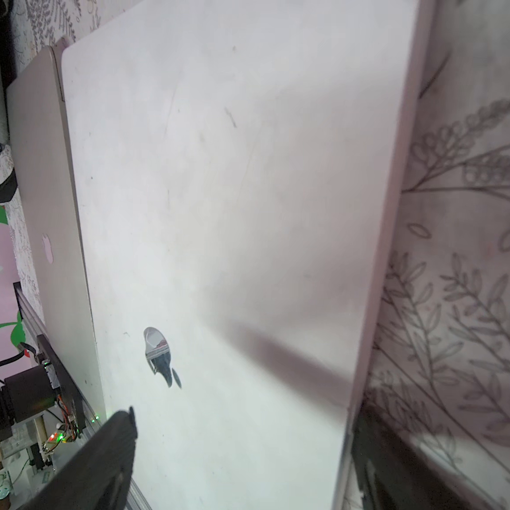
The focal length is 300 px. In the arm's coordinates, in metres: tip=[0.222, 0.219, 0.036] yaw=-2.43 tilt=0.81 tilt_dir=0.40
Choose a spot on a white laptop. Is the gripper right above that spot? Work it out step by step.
White laptop: pixel (226, 207)
Where the gripper would land: (287, 396)
Offset right in the picture ~ -0.024 m
Offset up in the picture ~ 0.064 m
Picture right, in the arm's axes = (cos(yaw), sin(yaw)) = (cos(-2.43), sin(-2.43)) = (-0.757, -0.653)
Picture up, in the arm's axes = (-sin(yaw), cos(yaw)) = (0.653, -0.757)
Move = offset right * picture right + offset up * picture up = -0.024 * (-0.757, -0.653) + 0.064 * (0.653, -0.757) = (0.060, -0.033) m
Target = tip + move = (0.222, 0.219) + (0.060, -0.033) = (0.282, 0.186) m
Length of the move = sqrt(0.060**2 + (-0.033)**2) = 0.068 m
Lined up (within 0.02 m)? 0.068 >= 0.02, so no
